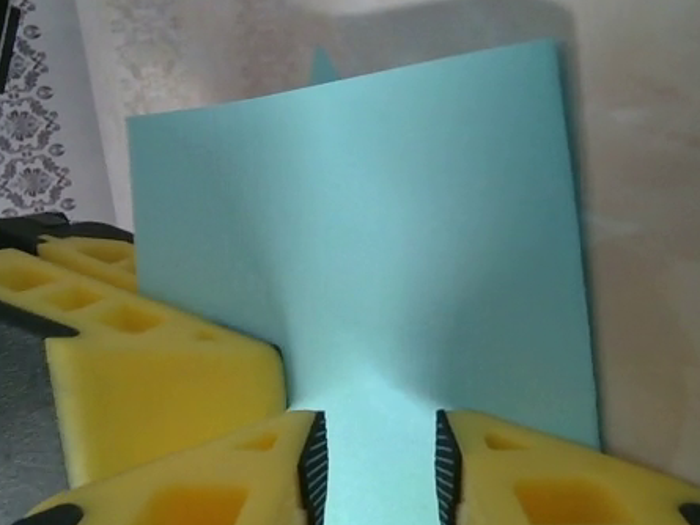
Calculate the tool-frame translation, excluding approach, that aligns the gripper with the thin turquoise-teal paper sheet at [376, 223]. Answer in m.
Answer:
left by 0.001, then up by 0.028
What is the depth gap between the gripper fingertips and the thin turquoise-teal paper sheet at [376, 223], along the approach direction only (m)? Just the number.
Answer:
0.018
